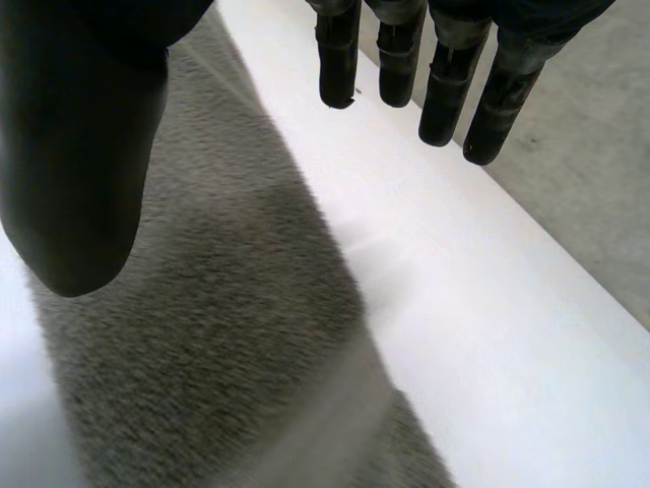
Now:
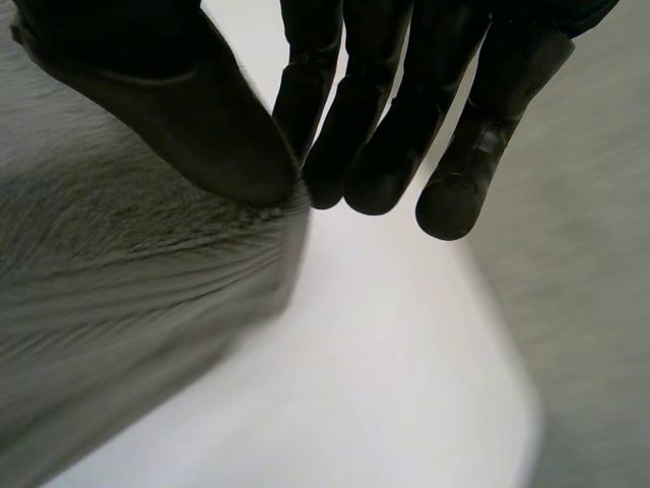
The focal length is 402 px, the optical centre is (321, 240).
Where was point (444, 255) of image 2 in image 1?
[552, 260]
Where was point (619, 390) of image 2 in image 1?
out of view
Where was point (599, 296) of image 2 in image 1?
out of view
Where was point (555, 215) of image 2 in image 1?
out of view
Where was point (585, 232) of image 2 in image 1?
out of view
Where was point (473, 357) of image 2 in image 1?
[636, 361]
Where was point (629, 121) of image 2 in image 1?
out of view
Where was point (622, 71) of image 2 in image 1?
out of view
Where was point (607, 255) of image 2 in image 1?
out of view
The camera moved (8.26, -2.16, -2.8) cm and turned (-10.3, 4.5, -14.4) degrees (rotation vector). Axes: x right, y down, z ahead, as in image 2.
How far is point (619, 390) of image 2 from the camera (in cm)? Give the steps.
Same point in image 1: out of view, so can't triangulate
Depth by eye ≈ 54.8 cm
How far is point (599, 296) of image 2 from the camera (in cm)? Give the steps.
Same point in image 1: out of view, so can't triangulate
Depth by eye ≈ 53.9 cm
